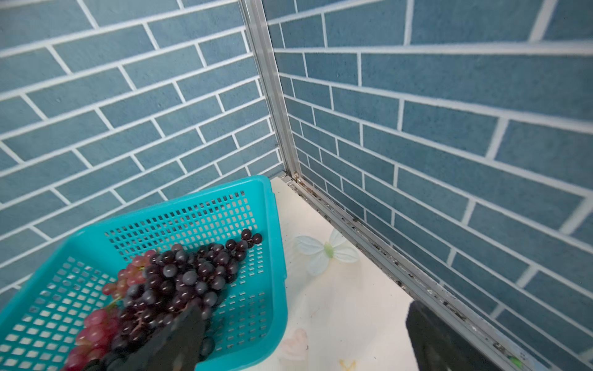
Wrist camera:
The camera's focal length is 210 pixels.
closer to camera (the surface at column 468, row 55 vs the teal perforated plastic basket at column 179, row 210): The surface at column 468, row 55
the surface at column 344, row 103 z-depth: 0.332 meters
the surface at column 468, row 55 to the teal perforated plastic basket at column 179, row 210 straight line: 0.415 meters
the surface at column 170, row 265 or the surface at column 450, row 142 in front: The surface at column 450, row 142
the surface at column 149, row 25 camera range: 0.327 meters
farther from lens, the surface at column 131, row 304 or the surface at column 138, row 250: The surface at column 138, row 250
